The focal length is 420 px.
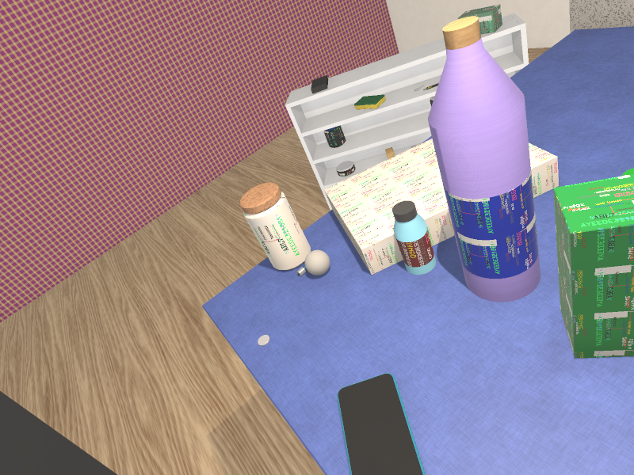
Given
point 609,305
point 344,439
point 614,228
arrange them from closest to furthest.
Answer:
point 614,228, point 609,305, point 344,439

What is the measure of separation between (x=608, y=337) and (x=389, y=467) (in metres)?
0.239

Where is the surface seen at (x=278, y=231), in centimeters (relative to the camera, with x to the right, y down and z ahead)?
(-6.0, -0.9, 66.1)

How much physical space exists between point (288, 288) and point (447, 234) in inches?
10.15

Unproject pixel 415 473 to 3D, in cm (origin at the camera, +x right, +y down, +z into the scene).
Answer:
(9.1, 21.7, 39.0)

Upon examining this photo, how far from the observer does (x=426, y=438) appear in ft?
1.373

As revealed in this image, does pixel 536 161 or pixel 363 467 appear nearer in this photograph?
pixel 363 467

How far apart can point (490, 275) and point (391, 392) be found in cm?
17.4

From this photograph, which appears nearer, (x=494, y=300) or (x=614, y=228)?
(x=614, y=228)

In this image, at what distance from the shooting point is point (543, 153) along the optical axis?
61.5cm

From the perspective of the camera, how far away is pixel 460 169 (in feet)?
1.357

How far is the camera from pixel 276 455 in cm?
131.7

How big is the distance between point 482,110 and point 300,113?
1.542 m

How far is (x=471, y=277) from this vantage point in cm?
51.3

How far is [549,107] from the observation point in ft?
2.651

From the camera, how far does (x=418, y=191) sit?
25.91 inches

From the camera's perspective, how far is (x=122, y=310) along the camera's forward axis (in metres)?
2.295
